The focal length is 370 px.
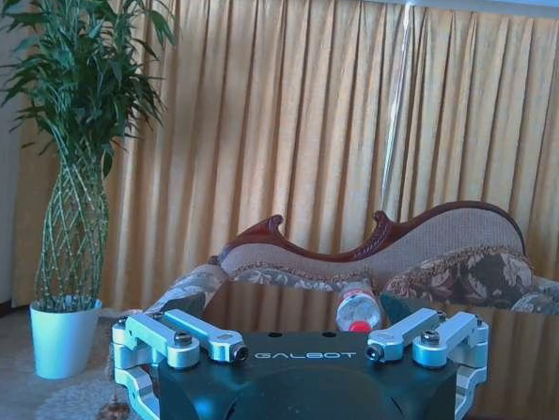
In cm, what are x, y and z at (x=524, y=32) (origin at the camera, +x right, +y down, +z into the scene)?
(166.5, -120.7, 252.8)

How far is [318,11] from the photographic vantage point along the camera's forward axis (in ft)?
8.179

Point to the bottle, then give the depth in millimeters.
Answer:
[359,309], 570 millimeters

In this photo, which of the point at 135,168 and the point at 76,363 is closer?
the point at 76,363

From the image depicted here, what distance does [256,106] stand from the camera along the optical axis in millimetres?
2523

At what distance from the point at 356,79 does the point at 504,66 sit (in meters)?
1.027

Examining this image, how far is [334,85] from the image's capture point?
251.9 centimetres

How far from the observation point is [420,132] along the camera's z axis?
2.551 m

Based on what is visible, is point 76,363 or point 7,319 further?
point 7,319

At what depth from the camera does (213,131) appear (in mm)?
2528

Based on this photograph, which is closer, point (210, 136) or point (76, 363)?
point (76, 363)

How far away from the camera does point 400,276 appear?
1.788 meters

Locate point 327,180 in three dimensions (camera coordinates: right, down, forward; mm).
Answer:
(327, -198, 2538)

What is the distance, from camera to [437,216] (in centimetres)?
200.5

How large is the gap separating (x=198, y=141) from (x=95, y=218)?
92.7cm

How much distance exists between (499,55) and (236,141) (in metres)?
1.892

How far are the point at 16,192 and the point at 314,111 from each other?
82.80 inches

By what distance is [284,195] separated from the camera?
2539 mm
